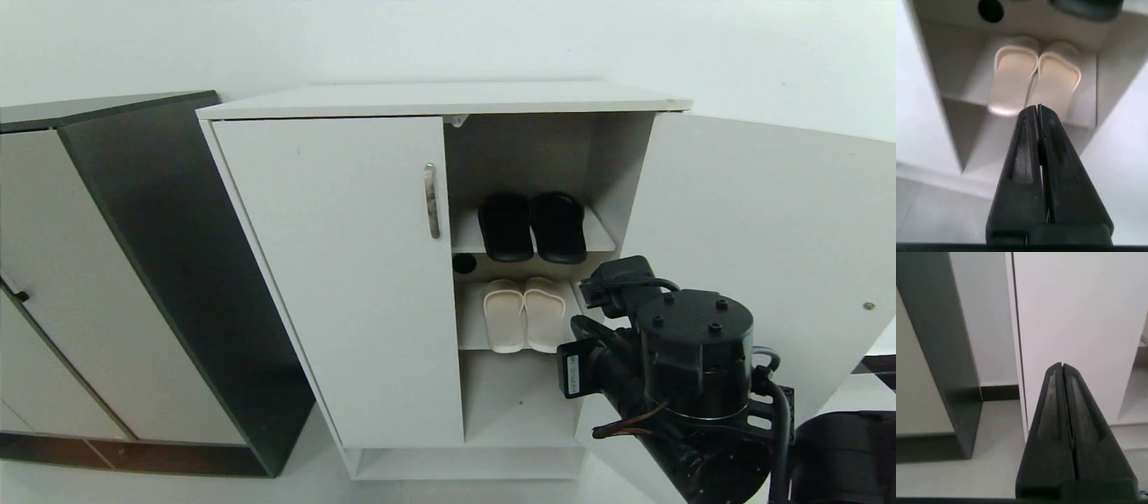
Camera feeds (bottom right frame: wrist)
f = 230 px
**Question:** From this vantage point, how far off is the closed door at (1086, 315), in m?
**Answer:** About 0.458 metres from the camera.

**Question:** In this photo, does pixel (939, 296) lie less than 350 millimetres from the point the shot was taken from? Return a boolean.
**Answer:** false

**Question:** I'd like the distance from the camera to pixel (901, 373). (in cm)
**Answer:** Depth: 53.8 centimetres.

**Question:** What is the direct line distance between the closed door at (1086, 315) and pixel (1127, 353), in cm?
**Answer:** I get 13.9 centimetres.

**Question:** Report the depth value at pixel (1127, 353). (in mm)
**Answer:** 504 millimetres, roughly.

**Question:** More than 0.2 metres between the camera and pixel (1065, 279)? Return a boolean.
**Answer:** true

